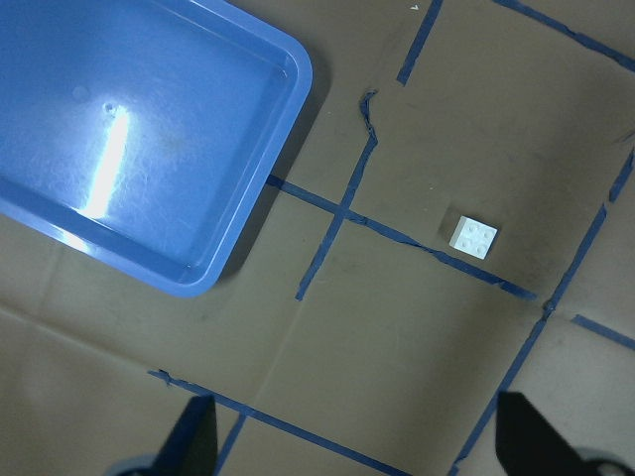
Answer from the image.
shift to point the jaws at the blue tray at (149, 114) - 7.0 inches to the left; 6.0 inches up
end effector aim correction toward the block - 5.3 inches to the right; 1.3 inches up
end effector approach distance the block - 11.2 inches
